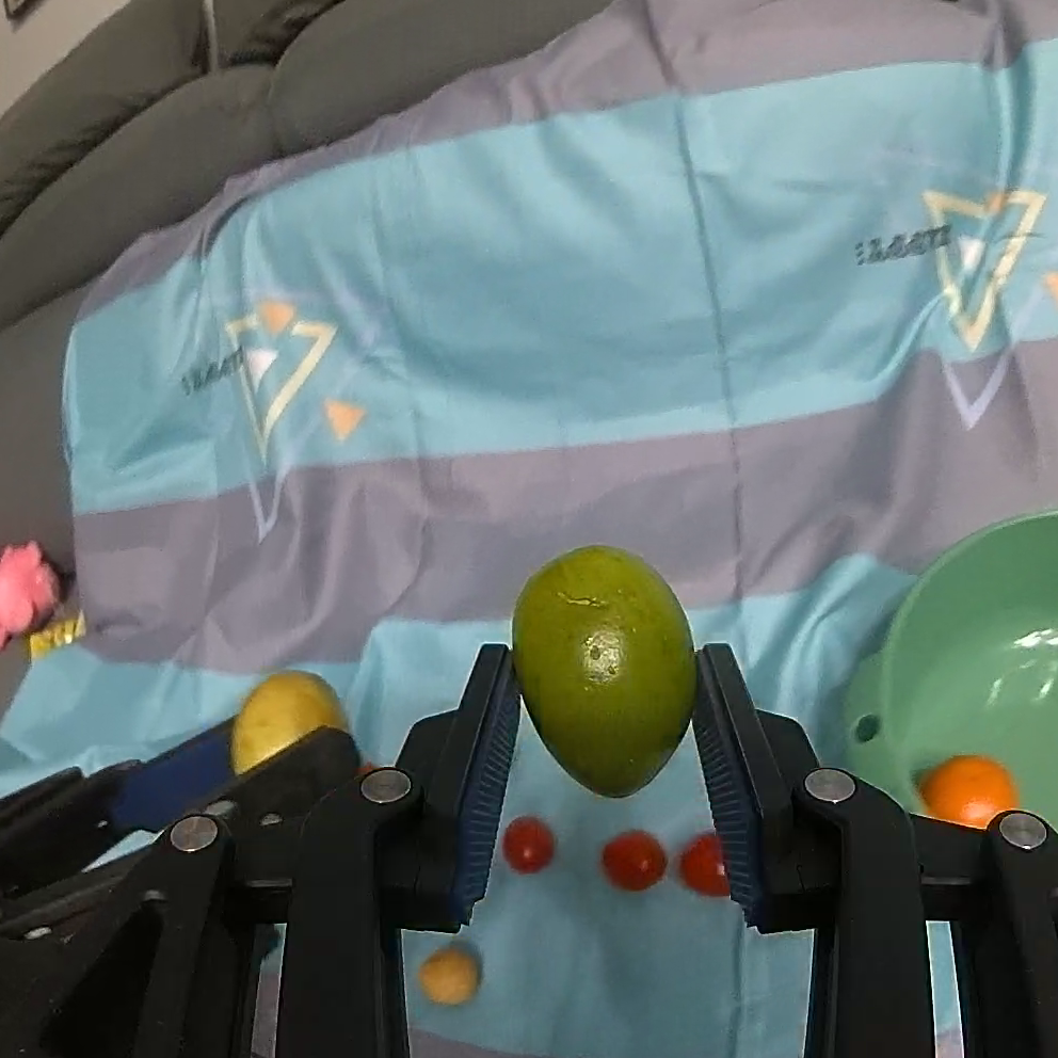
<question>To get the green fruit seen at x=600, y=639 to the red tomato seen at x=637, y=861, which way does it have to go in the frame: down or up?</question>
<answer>down</answer>
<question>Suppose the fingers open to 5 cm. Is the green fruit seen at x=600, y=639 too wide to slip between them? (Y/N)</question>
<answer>N</answer>
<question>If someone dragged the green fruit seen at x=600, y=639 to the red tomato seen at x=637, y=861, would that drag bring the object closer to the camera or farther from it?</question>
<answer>farther</answer>
